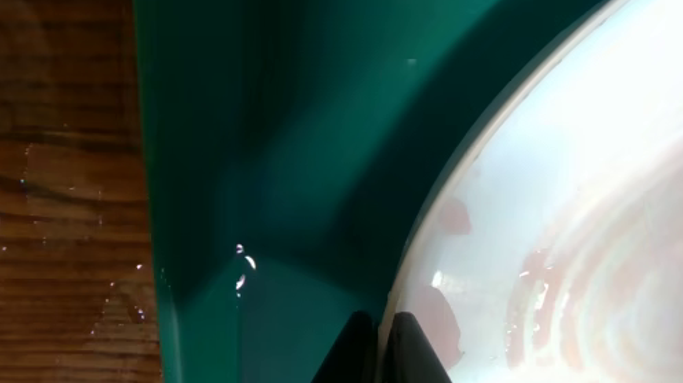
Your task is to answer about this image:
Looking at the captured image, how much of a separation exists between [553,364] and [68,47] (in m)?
0.128

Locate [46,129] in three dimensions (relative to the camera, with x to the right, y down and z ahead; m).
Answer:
(-0.057, -0.012, 0.090)

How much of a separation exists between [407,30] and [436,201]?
0.113ft

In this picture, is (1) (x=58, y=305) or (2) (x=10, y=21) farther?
(1) (x=58, y=305)

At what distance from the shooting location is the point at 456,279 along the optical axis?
0.099 metres

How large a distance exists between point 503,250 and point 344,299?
39 mm

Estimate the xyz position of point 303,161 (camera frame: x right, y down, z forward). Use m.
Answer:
(-0.007, -0.006, 0.091)

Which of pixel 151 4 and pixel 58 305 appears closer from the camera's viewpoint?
pixel 151 4

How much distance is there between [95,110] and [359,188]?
0.053 meters

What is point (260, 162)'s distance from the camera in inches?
3.60

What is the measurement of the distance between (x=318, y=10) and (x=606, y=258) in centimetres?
8.3

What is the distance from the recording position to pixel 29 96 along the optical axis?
0.287 feet

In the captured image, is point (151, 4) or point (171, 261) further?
point (171, 261)

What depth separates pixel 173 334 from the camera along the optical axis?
0.371 feet

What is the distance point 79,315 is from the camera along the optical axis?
0.362 ft

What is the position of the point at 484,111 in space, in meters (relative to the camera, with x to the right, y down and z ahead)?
(0.029, -0.016, 0.087)

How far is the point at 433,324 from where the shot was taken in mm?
104

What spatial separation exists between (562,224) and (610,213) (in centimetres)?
1.1

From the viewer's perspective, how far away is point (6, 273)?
10.4 centimetres

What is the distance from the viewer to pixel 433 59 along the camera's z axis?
0.272ft

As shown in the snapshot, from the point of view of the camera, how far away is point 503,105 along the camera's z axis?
0.085 m
